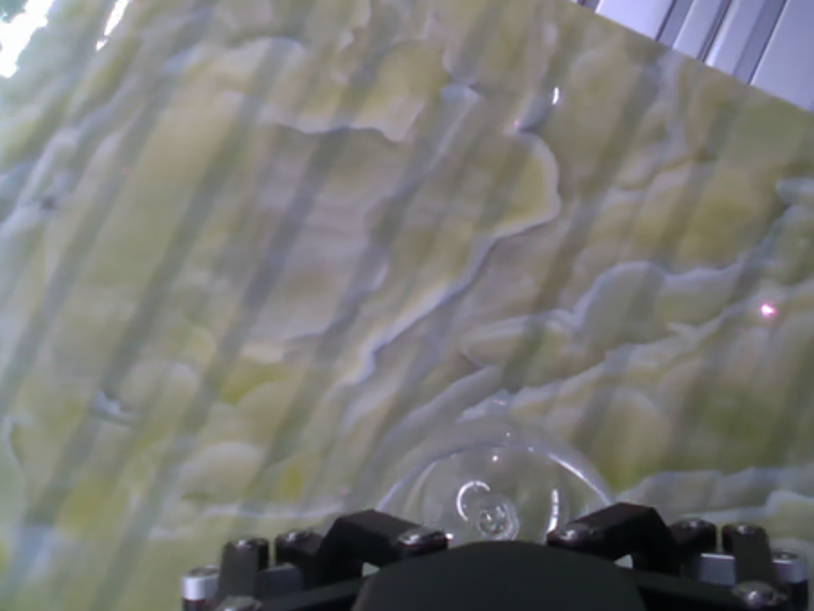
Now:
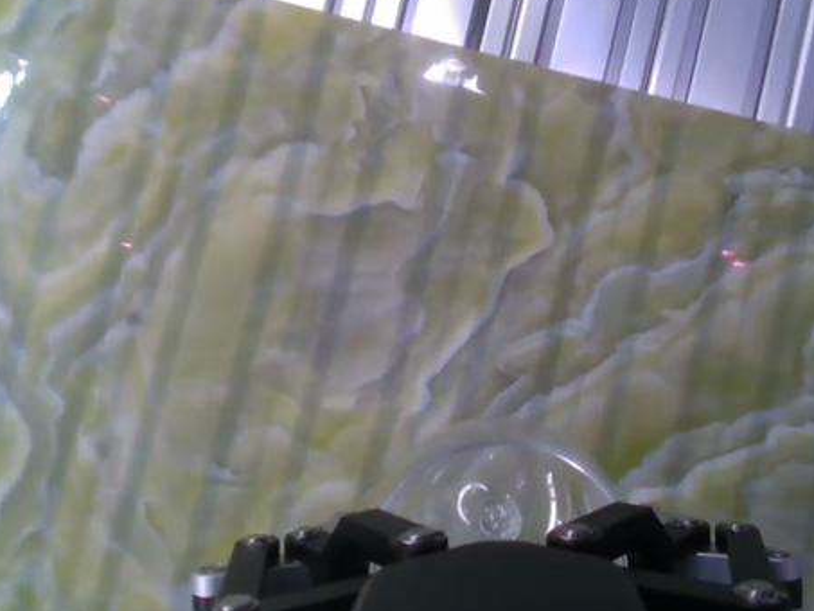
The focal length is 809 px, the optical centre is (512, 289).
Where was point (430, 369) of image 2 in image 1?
[381, 335]
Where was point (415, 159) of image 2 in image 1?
[416, 85]
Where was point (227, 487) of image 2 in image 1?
[111, 424]
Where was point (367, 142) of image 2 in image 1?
[363, 55]
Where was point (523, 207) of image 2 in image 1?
[531, 168]
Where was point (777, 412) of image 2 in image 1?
[785, 473]
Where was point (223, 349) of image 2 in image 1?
[143, 261]
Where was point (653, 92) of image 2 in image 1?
[711, 64]
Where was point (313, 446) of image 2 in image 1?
[222, 397]
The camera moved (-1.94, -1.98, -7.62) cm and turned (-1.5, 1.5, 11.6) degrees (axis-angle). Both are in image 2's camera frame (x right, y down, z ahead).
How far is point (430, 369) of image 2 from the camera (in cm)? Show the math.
In image 1: (381, 335)
Lens distortion: small
Without the rotation = (381, 335) rotated by (1.5, -1.5, -11.6) degrees = (369, 342)
Parallax in x = 369 − 430 = -61 px
Pixels from centre = 369 − 512 = -143 px
Depth = (focal length × move right − pixels from centre × move ahead) / parallax = (809 × (-1.94) − (-143) × (-7.62)) / (-61) = (-1569.46 − 1089.66) / (-61) = -2659.12 / (-61) = 43.6 cm
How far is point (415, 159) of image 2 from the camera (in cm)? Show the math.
In image 1: (416, 85)
Lens distortion: small
Without the rotation = (416, 85) rotated by (1.5, -1.5, -11.6) degrees = (352, 88)
Parallax in y = 88 − 159 = -71 px
Pixels from centre = 88 − 289 = -201 px
Depth = (focal length × move down − pixels from centre × move ahead) / parallax = (809 × (-1.98) − (-201) × (-7.62)) / (-71) = (-1601.82 − 1531.62) / (-71) = -3133.44 / (-71) = 44.1 cm
